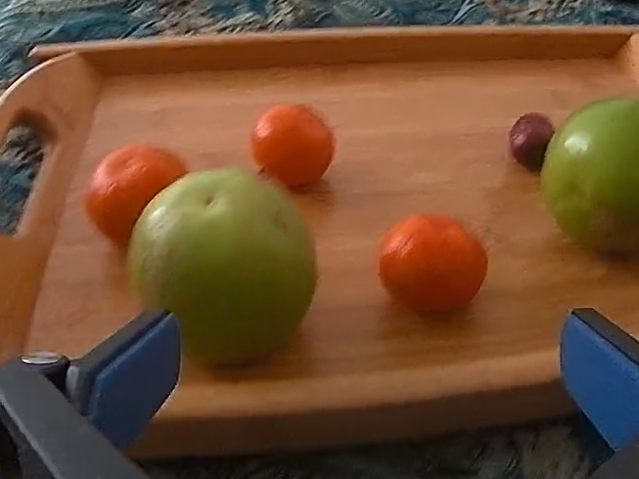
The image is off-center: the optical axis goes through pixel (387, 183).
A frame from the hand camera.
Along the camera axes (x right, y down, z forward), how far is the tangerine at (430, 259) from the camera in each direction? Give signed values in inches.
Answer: (0.7, 1.5, 9.1)
